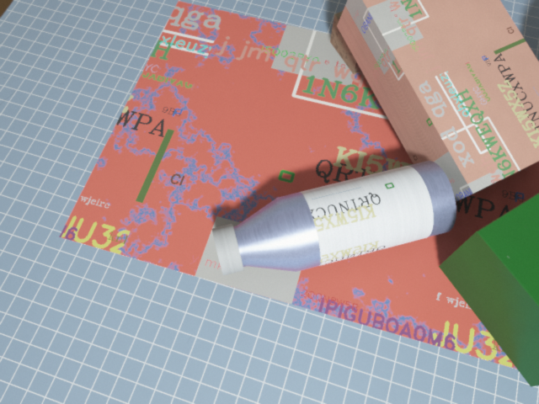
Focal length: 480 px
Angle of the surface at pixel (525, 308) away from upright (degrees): 0°
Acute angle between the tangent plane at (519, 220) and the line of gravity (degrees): 90°
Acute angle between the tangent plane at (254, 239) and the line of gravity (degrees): 66°
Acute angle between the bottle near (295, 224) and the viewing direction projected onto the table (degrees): 75°
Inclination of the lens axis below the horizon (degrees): 65°
